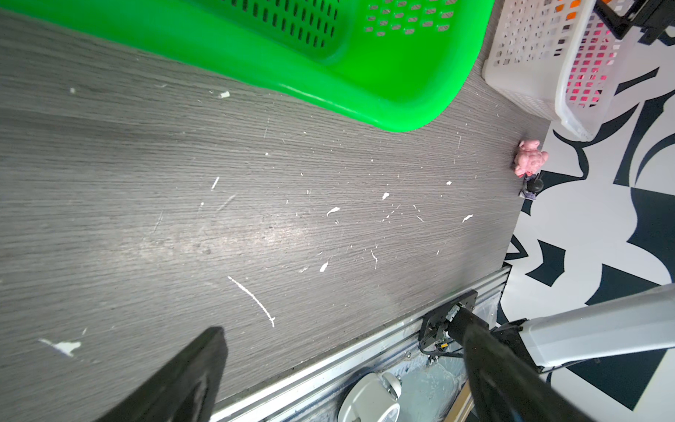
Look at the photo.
Prompt: what depth is the pink toy at (529, 158) at
Options: 46.7 centimetres | 24.4 centimetres
Response: 46.7 centimetres

Prompt: How much larger is the depth of pixel (386, 325) than that of pixel (234, 294)?
Options: 50.9 centimetres | 29.7 centimetres | 17.3 centimetres | 87.5 centimetres
Response: 17.3 centimetres

Prompt: I'd like the distance from the camera to pixel (54, 311).
Options: 30.4 centimetres | 14.8 centimetres | 3.5 centimetres | 7.2 centimetres
Response: 14.8 centimetres

Prompt: depth from camera for pixel (357, 265)
Options: 16.7 centimetres | 30.0 centimetres
Response: 30.0 centimetres

Prompt: If you stretched a string from pixel (397, 190) straight to the pink toy at (529, 158), how long would it be?
Options: 13.6 centimetres | 54.4 centimetres | 34.2 centimetres | 21.5 centimetres
Response: 34.2 centimetres

Prompt: Where along the depth axis is pixel (513, 182), counting from the camera?
Options: 25.2 centimetres | 52.7 centimetres
Response: 52.7 centimetres

Prompt: Please tell me the depth of pixel (452, 181) as seen from the camera.
Options: 37.4 centimetres | 6.7 centimetres | 11.9 centimetres | 21.1 centimetres
Response: 37.4 centimetres

